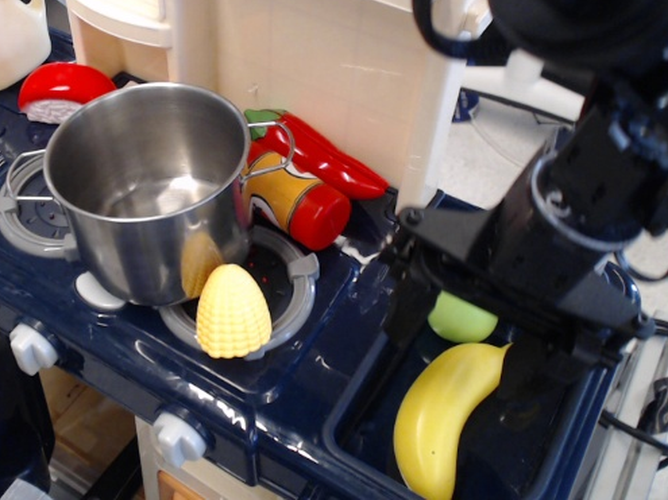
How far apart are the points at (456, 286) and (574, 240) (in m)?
0.068
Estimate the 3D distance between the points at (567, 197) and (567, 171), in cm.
0.9
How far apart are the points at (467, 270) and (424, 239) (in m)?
0.029
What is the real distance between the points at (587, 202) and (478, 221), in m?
0.061
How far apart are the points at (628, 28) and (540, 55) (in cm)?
1.8
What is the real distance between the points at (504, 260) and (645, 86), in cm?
10.8
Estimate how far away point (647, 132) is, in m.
0.250
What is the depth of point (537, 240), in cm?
28.4
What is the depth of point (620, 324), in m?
0.304
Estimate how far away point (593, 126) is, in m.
0.257
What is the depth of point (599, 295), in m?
0.310
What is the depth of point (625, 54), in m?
0.167
